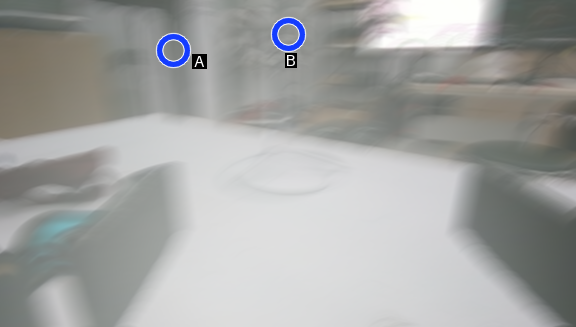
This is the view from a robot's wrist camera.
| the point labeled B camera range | 3.26m |
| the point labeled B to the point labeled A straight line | 2.16m |
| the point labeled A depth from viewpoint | 1.38m |
